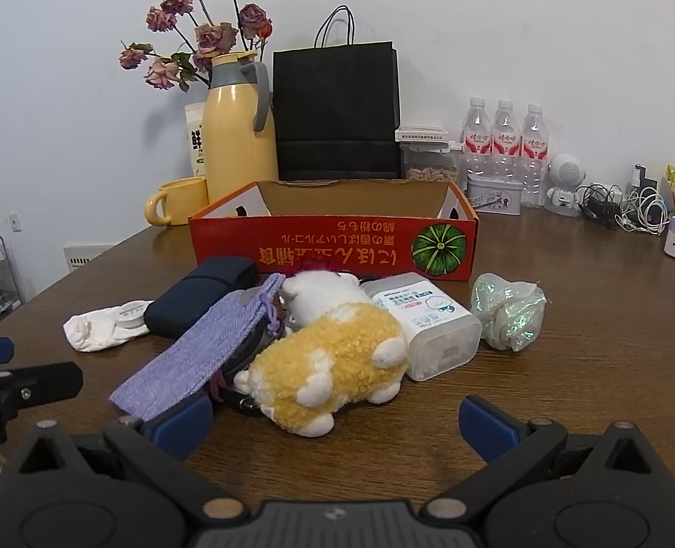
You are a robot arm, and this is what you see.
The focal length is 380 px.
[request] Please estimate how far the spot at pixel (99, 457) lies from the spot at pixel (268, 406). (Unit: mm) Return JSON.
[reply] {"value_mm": 137}
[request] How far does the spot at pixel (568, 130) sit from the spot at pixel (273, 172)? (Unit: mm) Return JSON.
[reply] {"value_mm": 637}
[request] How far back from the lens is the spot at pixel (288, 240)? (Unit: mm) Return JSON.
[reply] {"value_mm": 415}
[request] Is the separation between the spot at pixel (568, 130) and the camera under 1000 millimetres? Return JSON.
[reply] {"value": true}
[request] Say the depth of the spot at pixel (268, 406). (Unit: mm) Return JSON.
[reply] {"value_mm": 201}
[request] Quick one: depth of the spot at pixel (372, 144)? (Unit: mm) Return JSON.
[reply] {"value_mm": 706}
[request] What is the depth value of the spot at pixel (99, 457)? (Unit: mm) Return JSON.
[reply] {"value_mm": 69}
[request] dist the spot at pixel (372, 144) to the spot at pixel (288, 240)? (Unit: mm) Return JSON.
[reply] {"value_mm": 381}
